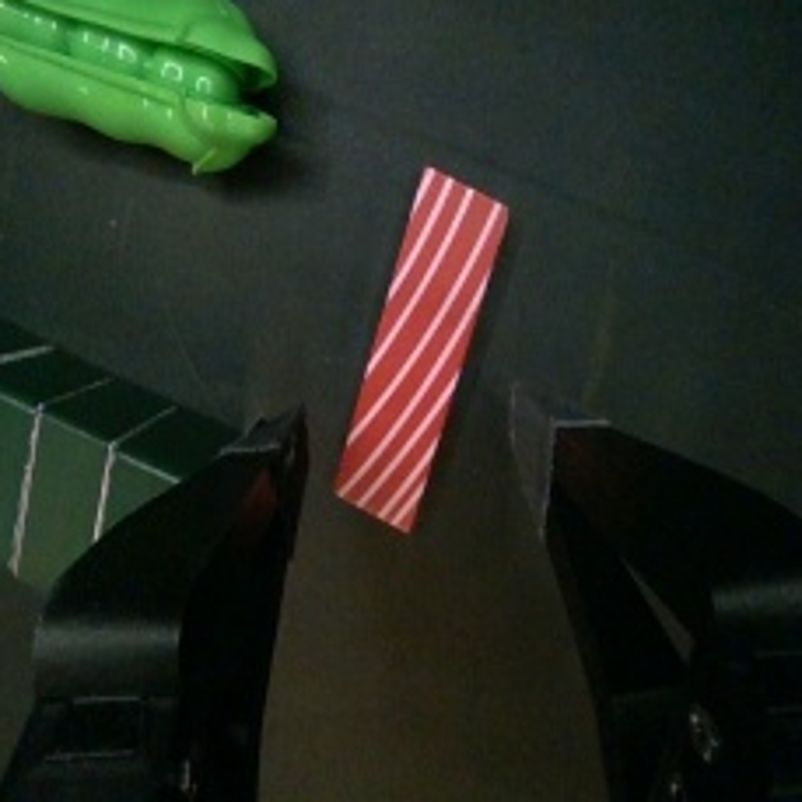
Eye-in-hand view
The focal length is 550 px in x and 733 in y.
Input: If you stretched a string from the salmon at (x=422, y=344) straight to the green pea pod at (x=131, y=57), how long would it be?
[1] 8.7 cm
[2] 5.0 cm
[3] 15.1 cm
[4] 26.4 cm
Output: [1]
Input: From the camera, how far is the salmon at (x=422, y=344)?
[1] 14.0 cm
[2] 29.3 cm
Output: [1]
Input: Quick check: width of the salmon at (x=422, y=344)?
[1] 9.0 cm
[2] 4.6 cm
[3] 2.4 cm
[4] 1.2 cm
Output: [3]
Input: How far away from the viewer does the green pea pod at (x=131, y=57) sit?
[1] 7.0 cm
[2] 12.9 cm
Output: [2]
